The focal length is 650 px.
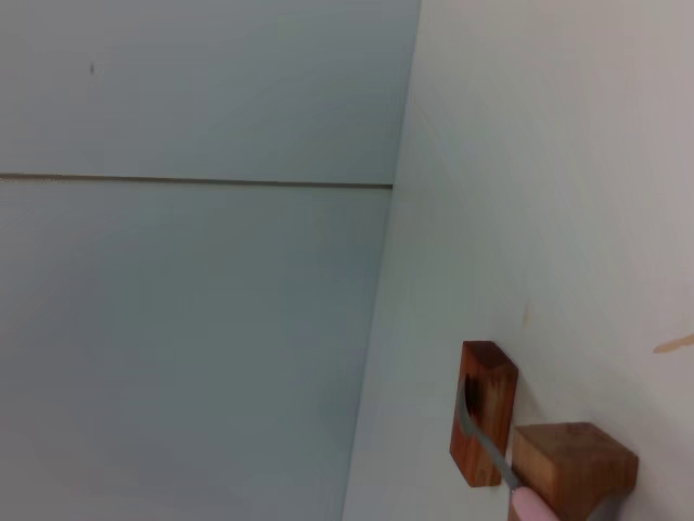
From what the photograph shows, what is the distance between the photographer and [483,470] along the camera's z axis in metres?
0.302

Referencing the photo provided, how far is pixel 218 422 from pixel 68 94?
0.291m

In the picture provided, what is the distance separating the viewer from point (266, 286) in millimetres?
530

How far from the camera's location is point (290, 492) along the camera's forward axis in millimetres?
624

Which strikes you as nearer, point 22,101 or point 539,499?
point 539,499

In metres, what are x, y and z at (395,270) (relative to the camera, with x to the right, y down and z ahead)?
(0.031, 0.007, 0.502)

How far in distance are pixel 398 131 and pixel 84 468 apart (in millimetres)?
390

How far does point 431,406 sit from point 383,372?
0.115 metres

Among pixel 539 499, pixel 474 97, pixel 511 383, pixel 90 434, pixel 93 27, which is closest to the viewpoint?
pixel 539 499

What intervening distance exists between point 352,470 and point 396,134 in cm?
32.2

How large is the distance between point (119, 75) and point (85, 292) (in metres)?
0.167

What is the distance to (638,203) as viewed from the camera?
21.4cm

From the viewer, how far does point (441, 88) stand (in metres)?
0.408

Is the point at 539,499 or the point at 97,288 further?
the point at 97,288

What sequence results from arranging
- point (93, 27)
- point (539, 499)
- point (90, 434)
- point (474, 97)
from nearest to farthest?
point (539, 499) < point (474, 97) < point (93, 27) < point (90, 434)

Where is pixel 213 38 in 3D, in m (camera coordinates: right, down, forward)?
(-0.098, -0.155, 0.459)

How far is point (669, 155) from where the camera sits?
19.9 centimetres

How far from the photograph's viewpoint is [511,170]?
0.308 meters

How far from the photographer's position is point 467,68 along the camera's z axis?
365mm

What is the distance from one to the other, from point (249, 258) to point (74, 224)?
5.12 inches

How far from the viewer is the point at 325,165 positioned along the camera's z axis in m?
0.501

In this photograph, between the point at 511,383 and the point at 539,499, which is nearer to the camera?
the point at 539,499

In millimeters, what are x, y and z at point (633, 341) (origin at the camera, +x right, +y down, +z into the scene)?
(91, 26, 215)
